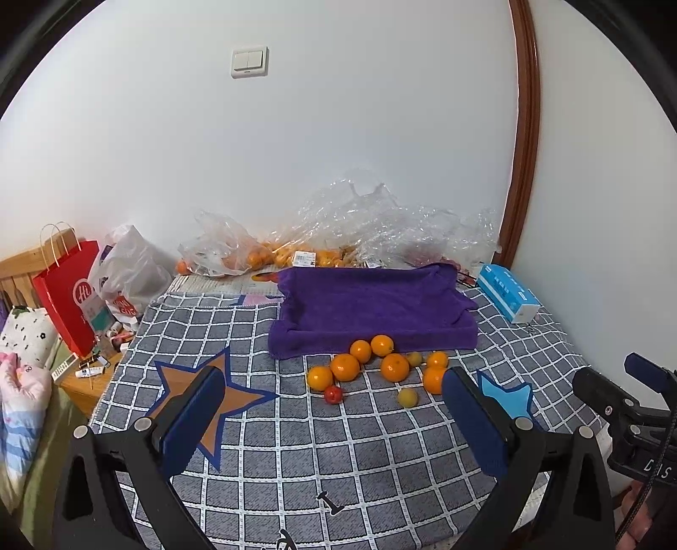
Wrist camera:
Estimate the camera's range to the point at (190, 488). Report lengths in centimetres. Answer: 18.9 cm
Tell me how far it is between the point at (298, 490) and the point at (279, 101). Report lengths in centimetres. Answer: 71.2 cm
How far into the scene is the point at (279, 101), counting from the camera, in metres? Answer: 0.476 m
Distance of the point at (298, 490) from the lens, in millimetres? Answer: 211 mm
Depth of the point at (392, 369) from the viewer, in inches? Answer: 13.4 in
